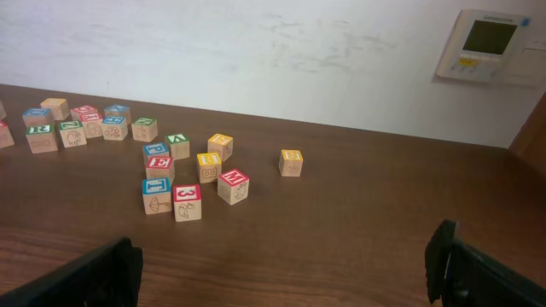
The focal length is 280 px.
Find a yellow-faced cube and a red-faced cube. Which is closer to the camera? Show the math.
Yellow-faced cube: pixel (220, 141), depth ≈ 43.9 cm
Red-faced cube: pixel (186, 193), depth ≈ 32.5 cm
Depths: 32.5 < 43.9
Closer to the camera: red-faced cube
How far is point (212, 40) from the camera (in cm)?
54.5
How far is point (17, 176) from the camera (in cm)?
35.8
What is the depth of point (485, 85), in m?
0.575
